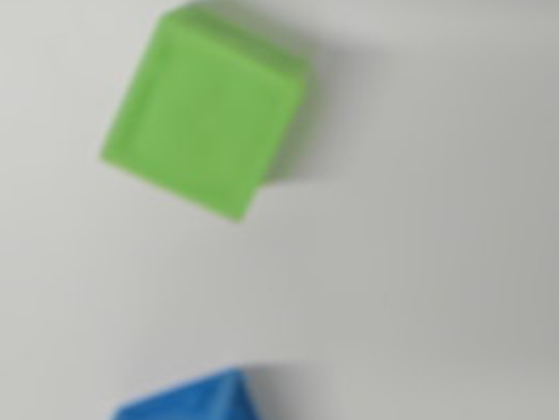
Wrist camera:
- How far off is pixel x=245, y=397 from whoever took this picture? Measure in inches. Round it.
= 17
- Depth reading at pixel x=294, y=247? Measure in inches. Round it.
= 17
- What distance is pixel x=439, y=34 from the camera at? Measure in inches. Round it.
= 16
